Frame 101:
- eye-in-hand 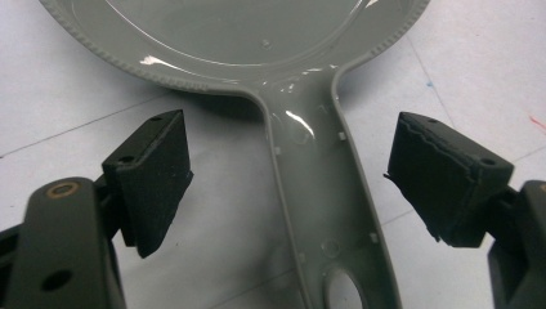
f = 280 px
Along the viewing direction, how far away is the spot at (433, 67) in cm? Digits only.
13.3

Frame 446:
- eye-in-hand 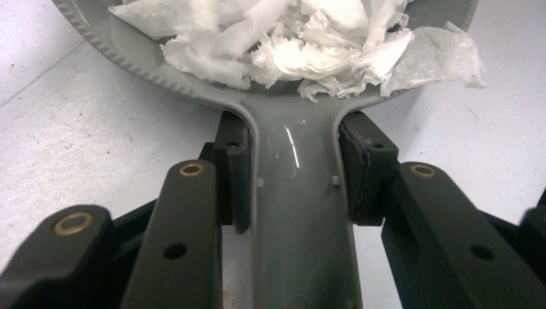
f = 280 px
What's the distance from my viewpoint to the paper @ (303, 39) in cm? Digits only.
9.6

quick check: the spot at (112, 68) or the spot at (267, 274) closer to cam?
spot at (267, 274)

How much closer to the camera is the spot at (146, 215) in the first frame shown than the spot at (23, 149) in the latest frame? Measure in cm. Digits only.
2.7

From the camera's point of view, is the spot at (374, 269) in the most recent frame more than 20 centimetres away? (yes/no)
no

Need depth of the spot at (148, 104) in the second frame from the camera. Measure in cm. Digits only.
11.0

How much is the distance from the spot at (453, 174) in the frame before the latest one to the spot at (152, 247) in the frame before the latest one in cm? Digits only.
8.3

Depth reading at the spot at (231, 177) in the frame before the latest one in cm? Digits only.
11.9

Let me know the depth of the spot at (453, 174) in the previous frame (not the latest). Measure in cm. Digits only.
7.2

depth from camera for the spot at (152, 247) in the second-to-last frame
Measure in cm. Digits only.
7.7

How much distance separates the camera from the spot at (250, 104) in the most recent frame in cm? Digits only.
9.5

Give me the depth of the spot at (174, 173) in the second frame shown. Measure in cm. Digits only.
7.4

